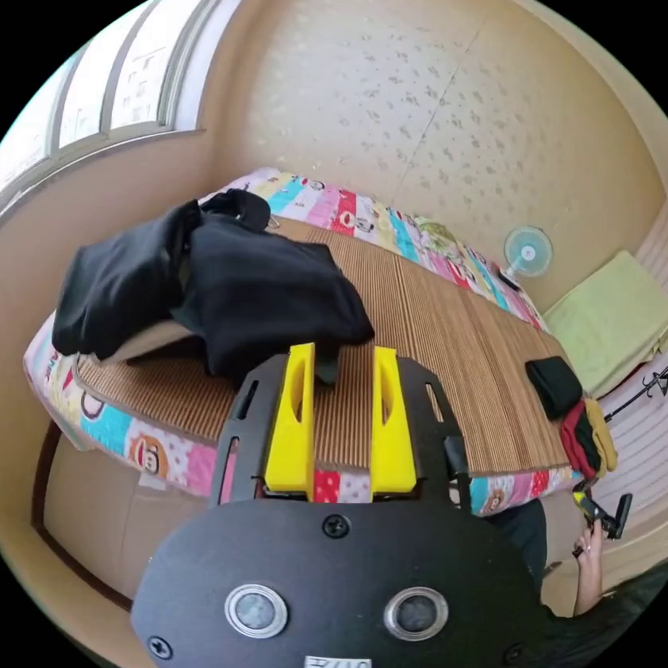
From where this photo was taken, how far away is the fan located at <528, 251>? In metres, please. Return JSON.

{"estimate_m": 1.147}

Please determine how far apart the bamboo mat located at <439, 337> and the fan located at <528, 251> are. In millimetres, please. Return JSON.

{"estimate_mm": 1325}

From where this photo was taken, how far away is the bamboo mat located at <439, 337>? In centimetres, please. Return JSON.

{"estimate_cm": 61.8}

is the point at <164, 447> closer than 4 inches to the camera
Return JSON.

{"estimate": false}

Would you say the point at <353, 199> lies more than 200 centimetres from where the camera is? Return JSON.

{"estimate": false}

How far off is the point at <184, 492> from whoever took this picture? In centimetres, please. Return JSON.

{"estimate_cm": 23.0}

